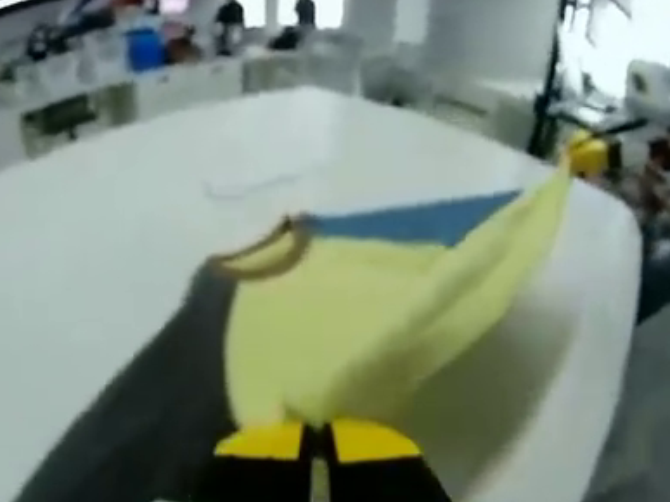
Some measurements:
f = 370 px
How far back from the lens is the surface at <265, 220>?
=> 19.5 inches
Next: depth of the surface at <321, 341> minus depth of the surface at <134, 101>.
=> -64.6 inches
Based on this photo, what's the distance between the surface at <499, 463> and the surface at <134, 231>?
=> 19.7 inches
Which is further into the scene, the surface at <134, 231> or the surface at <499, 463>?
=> the surface at <134, 231>
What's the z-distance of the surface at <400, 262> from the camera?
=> 17.1 inches
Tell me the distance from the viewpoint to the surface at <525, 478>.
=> 8.6 inches
